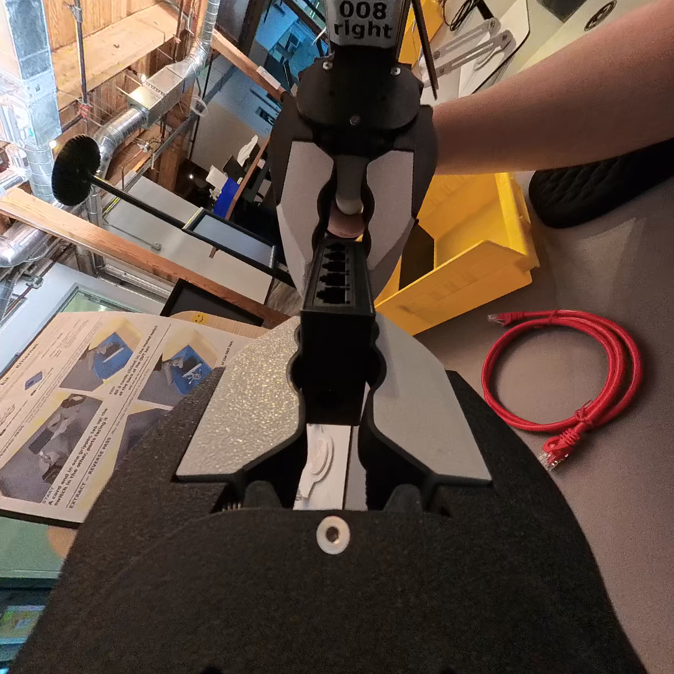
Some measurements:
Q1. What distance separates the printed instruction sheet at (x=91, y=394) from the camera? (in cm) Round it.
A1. 39 cm from the camera.

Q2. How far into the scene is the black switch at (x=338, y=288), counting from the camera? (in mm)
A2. I'd say 100 mm.

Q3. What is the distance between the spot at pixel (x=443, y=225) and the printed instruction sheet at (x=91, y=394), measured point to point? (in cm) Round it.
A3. It's about 60 cm.

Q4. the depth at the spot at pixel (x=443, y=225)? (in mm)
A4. 484 mm.

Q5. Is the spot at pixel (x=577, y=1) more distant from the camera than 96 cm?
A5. Nope.

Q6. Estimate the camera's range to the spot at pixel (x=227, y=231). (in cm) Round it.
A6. About 103 cm from the camera.

